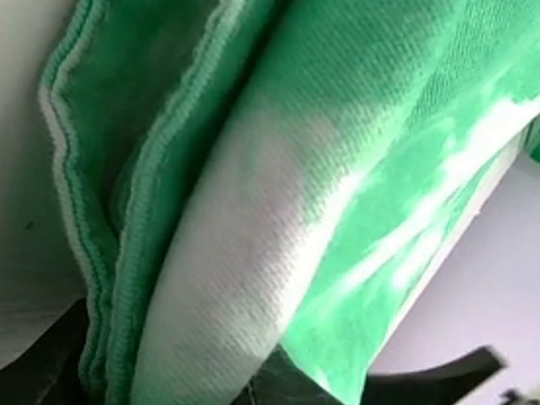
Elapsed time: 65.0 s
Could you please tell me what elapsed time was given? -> 65.0 s
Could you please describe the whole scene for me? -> A green and white fabric with a blotchy, tie-dye look fills much of the close-up view, with folds and stitched edges on the left. Dark parts, likely of the gripper, show along the bottom edge. Pale, plain surfaces are visible on either side.
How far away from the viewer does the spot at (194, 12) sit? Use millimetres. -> 104 millimetres.
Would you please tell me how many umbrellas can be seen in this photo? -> There are no umbrellas in view.
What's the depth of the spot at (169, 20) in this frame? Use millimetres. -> 103 millimetres.
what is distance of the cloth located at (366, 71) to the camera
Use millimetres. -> 98 millimetres.
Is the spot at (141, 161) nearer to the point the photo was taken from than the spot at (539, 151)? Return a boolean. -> True
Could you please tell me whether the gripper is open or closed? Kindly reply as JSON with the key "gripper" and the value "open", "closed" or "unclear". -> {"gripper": "unclear"}
